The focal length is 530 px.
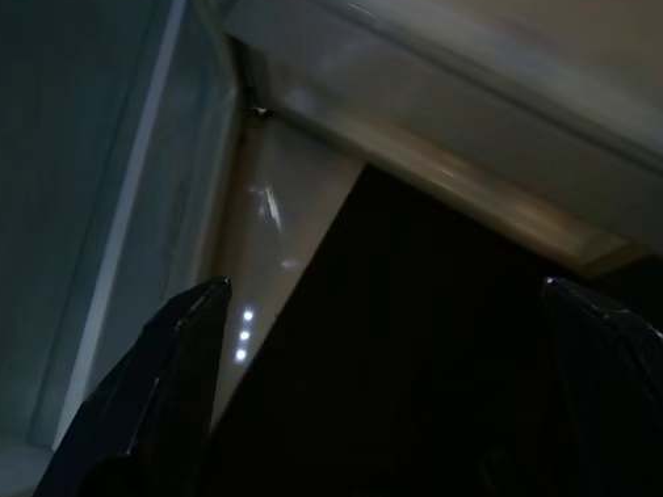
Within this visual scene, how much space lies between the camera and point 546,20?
0.365 m

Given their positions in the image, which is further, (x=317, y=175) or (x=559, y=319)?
(x=317, y=175)

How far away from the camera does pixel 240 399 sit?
675 mm

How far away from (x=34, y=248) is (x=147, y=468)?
40.5cm

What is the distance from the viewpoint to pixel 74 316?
15.65 inches

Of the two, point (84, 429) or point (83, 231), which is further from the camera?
point (83, 231)

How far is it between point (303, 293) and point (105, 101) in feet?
1.195

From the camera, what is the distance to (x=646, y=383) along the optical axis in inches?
2.84

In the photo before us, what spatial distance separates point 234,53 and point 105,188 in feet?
0.867

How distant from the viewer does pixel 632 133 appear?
15.36 inches

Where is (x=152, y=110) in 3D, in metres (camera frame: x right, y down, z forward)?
(-0.144, -0.111, 0.420)

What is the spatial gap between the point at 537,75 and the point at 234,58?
1.192 feet

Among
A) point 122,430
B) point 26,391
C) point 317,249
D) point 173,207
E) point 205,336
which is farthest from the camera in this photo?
point 317,249

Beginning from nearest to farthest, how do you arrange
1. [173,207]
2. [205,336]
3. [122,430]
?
[122,430]
[205,336]
[173,207]

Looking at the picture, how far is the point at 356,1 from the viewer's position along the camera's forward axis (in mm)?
418

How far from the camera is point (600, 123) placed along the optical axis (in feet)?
1.287

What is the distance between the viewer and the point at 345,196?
753 millimetres

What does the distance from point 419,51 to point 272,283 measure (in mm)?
398

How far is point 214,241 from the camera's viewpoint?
0.678 m

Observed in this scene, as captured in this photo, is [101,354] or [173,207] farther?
[173,207]

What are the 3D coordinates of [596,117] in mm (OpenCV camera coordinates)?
(207, -102, 394)

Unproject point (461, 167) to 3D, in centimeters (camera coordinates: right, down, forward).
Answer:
(16.8, -10.5, 66.6)

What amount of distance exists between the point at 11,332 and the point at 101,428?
0.388 meters
